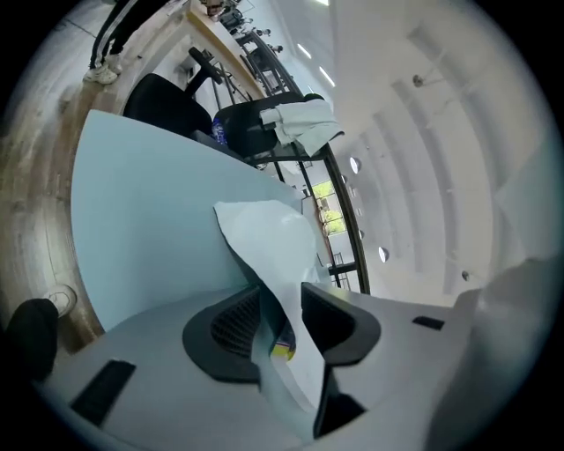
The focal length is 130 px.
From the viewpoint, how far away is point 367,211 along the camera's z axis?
5.953 m

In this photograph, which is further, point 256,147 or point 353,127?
point 353,127

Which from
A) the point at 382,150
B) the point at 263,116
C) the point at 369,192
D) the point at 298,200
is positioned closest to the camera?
the point at 298,200

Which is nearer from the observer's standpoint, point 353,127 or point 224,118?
point 224,118

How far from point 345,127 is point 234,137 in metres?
4.899

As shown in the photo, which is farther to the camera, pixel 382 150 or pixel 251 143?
pixel 382 150

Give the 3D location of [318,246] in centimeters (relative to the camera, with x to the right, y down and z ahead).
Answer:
(14.8, 9.8, 51.1)

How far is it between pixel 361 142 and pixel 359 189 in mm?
2339

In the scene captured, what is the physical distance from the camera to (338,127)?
24.56 inches

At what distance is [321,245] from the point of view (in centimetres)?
50.8

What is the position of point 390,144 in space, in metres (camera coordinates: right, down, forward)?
(3.365, -2.363, 3.039)

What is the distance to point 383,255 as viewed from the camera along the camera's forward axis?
11.928 feet

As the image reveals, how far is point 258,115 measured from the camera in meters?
0.611

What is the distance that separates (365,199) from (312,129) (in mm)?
6555

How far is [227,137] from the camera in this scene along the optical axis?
0.639 metres

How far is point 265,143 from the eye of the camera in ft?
2.055

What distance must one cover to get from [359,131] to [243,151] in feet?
18.287

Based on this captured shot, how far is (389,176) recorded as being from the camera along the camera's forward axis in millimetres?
3769

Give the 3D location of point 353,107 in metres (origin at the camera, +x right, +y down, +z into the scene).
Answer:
(2.071, -3.254, 2.802)

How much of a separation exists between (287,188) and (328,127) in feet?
1.708

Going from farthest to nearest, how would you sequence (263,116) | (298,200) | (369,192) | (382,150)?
(369,192)
(382,150)
(263,116)
(298,200)

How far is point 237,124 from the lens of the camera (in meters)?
0.624

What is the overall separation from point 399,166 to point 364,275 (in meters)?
4.266
